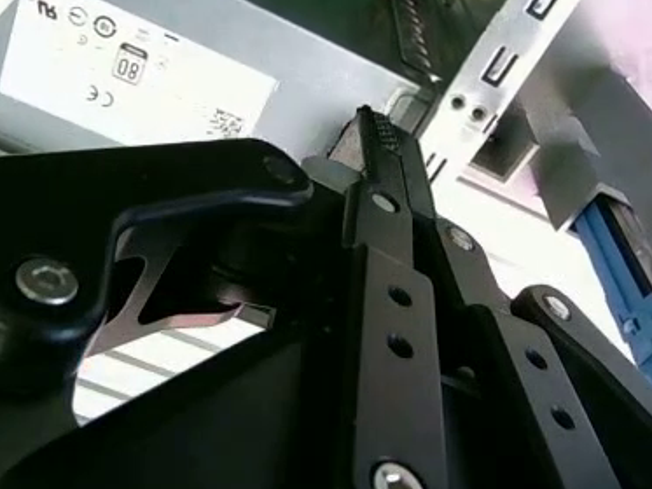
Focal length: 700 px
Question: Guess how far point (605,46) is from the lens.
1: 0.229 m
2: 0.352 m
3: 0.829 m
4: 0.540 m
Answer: 2

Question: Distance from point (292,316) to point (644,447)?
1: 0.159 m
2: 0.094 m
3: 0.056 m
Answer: 3

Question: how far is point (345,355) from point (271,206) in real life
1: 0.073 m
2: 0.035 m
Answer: 2

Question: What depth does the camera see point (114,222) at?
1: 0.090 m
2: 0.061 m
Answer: 1

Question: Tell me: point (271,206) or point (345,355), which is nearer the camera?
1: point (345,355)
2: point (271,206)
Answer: 1

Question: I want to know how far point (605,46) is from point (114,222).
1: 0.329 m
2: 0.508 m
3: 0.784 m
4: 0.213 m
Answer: 1

